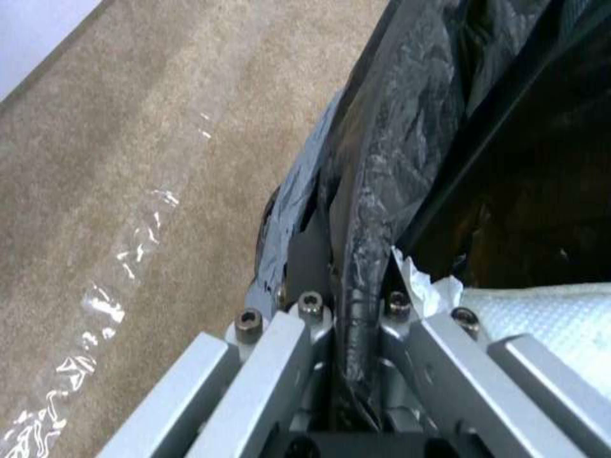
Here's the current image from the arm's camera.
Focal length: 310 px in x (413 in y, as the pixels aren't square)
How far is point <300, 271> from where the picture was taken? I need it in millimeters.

Relative to the camera, point <300, 271> sits at a depth of 111 mm.

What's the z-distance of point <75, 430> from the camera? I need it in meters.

The z-distance from the camera to point <75, 430> is 0.32 m.

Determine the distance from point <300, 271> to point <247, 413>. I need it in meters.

As the crow flies, point <300, 271> to point <247, 413> is 0.05 m.

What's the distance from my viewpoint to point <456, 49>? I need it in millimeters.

From the viewpoint of this photo, point <456, 49> is 107 mm away.

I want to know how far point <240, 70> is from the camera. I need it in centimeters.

The range from the camera to point <240, 70> is 55 cm.

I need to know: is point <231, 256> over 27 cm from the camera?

yes

